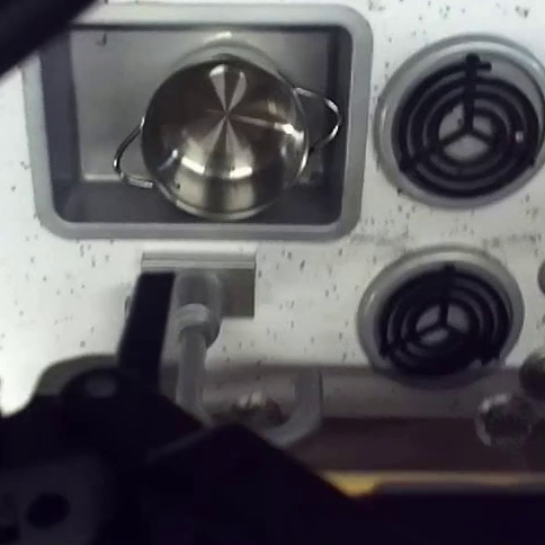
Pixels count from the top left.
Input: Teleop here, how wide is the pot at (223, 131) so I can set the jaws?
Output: about 13.0 centimetres
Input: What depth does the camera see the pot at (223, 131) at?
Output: about 63.9 centimetres
